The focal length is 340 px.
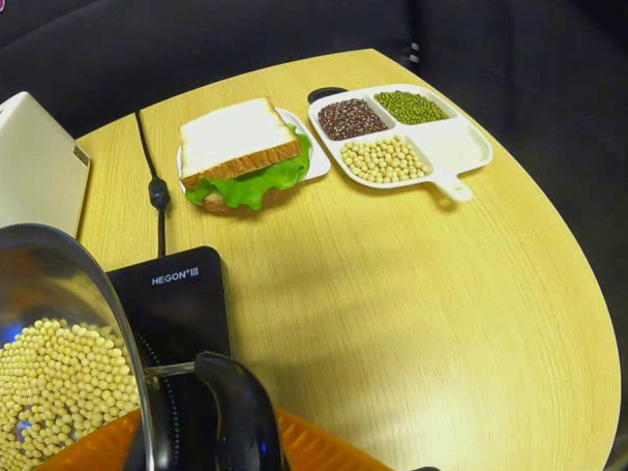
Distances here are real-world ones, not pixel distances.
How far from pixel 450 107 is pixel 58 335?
42.5cm

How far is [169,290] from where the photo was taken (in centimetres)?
19.3

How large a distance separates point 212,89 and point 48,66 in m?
0.315

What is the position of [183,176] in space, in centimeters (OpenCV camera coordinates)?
(-10.5, -5.8, 25.9)

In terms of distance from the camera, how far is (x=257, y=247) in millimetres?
261

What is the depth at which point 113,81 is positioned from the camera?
1.558 ft

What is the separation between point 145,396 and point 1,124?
0.331 meters

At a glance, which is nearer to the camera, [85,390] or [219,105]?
[85,390]

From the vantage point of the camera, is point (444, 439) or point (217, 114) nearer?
point (444, 439)

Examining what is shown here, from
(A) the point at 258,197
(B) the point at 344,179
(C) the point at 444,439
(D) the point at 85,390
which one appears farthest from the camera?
(B) the point at 344,179

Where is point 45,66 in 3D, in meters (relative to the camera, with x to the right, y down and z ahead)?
(-0.425, -0.368, 0.375)

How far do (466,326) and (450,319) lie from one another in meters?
0.013

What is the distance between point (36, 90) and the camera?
1.307 ft

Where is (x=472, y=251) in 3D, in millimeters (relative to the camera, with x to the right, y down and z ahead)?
(126, 10, 240)

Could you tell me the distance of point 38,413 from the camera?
0.416 feet

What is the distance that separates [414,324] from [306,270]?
89 millimetres

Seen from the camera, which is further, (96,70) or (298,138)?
(96,70)

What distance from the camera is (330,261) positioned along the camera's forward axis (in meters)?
0.247

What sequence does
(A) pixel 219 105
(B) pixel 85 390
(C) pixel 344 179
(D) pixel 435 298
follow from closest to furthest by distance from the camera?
(B) pixel 85 390
(D) pixel 435 298
(C) pixel 344 179
(A) pixel 219 105

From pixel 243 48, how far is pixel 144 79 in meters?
0.201

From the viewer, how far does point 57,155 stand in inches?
11.69

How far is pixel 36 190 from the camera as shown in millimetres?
244

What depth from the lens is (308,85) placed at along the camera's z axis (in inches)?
16.15
